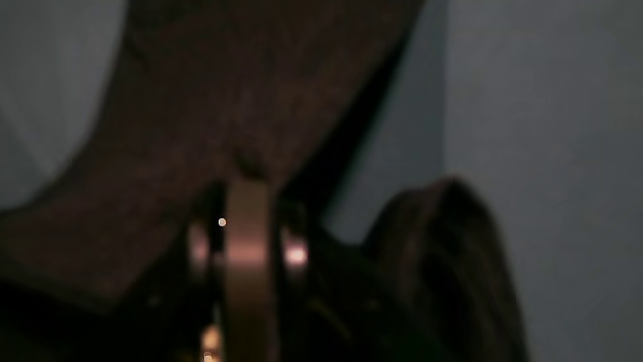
**Where along the depth axis is the point at (5, 38), counting from the camera? Use a full sentence.**
The point at (5, 38) lies at roughly 14.5 in from the camera.

**From this vantage point, how far off is the point at (583, 187)? Use a full sentence.**
The camera sees the point at (583, 187) at a depth of 6.2 in.

**Compare the depth of the point at (100, 37) and the point at (371, 175); which is closer to the camera? Use a full sentence.**
Of the point at (371, 175) and the point at (100, 37), the one nearer the lens is the point at (371, 175).

